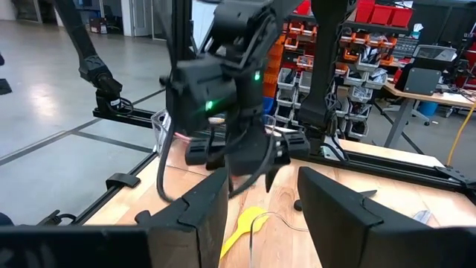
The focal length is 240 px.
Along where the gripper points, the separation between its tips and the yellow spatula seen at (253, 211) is 10.4 inches.
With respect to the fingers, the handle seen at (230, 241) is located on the left.
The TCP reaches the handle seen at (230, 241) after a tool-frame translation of 0.9 inches left, 9.1 inches down and 7.6 inches forward.
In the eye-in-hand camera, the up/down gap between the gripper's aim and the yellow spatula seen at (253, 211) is 9.1 inches down.
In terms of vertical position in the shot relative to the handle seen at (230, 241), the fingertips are further up.
